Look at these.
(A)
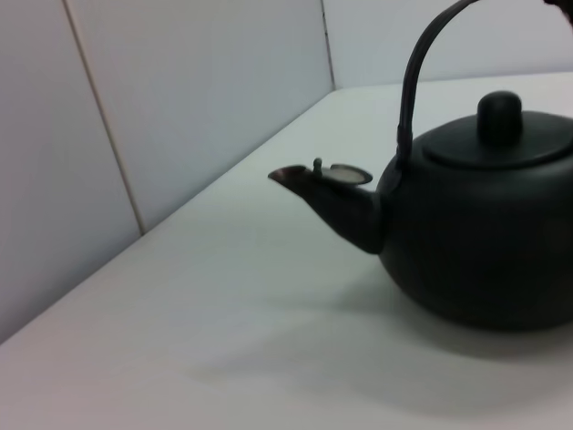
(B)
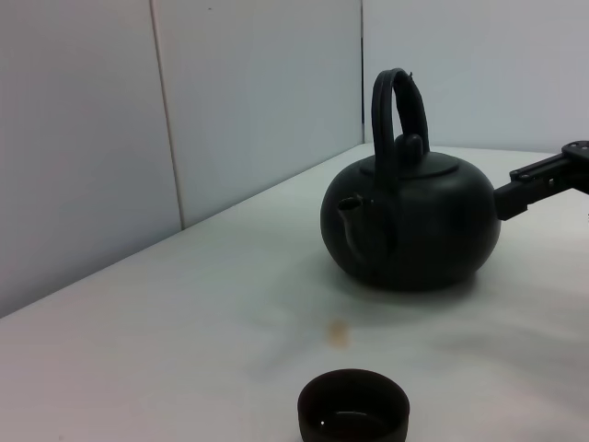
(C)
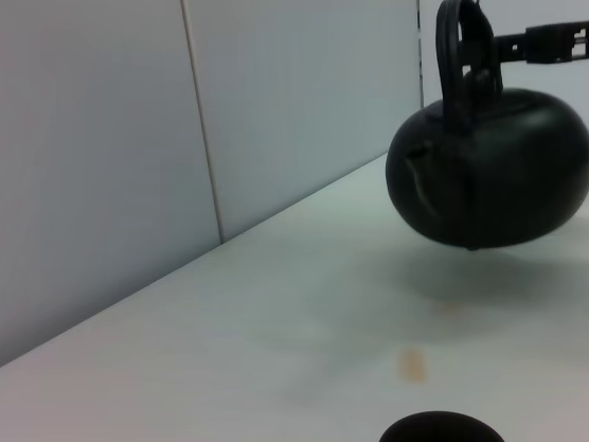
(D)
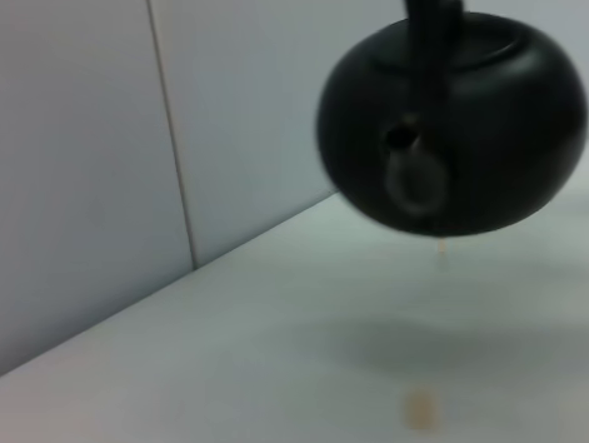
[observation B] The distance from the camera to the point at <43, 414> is 0.31 meters.
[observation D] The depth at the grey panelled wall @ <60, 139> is 0.47 meters.
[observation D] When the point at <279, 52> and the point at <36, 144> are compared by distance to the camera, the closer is the point at <36, 144>.
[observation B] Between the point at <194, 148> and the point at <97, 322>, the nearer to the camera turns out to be the point at <97, 322>.
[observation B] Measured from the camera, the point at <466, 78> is 0.77 meters away.
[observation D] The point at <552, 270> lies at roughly 0.49 meters from the camera.
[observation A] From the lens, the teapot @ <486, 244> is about 0.25 meters away.
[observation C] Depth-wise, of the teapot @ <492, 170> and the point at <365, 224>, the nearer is the teapot @ <492, 170>.
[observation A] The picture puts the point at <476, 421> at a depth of 0.24 meters.
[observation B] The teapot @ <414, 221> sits 0.37 meters from the camera.
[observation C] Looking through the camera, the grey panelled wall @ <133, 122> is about 0.49 meters away.
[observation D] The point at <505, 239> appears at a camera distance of 0.55 meters.
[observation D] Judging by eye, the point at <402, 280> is 0.50 meters from the camera.
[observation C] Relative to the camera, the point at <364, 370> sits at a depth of 0.36 meters.
